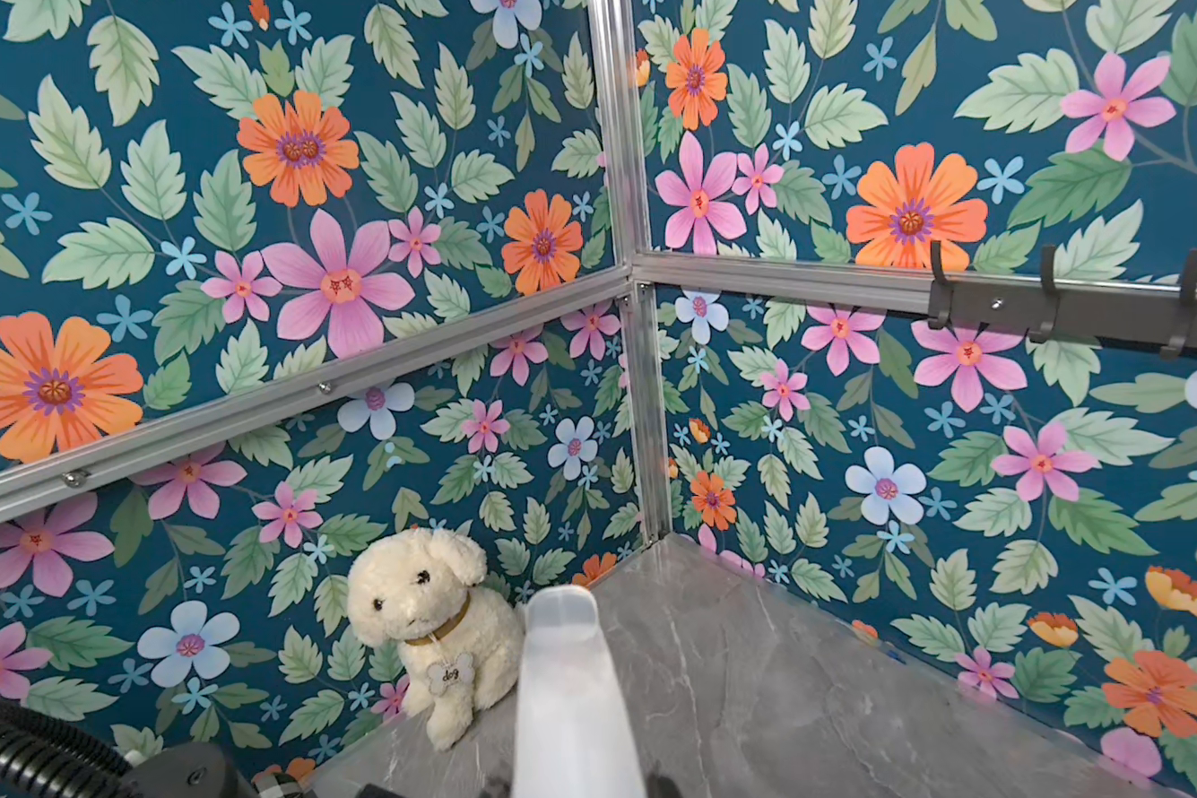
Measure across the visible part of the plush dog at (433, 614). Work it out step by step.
Actual size ≈ 22.4 cm
Opposite edges: (385, 538), (490, 706)
Size in the image = √((490 - 385)² + (706 - 538)²) = 198 px
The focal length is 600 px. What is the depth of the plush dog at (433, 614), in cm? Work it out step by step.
Depth = focal length · actual size / size in the image = 600 · 22.4 / 198 = 67.9 cm
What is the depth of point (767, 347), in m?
0.708
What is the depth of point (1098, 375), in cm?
47.6
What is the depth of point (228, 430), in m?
0.551
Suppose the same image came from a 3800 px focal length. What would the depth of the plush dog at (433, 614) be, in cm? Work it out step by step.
Depth = focal length · actual size / size in the image = 3800 · 22.4 / 198 = 429.9 cm
